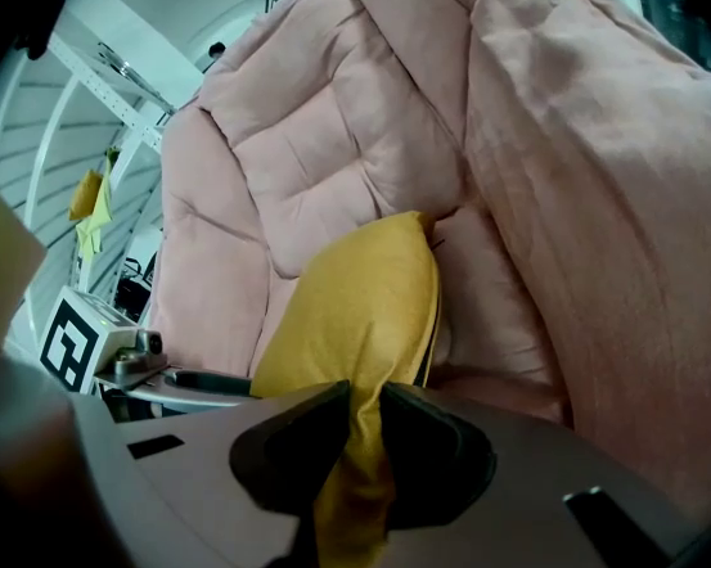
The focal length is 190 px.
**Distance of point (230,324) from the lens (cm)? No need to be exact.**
Approx. 27 centimetres.

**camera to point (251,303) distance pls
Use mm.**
Approx. 302 millimetres.

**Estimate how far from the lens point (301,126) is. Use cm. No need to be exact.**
Approx. 27 centimetres.

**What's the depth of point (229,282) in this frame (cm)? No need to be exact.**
Approx. 29 centimetres.

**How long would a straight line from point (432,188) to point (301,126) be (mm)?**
Approx. 240 millimetres.

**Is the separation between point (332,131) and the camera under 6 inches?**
No.

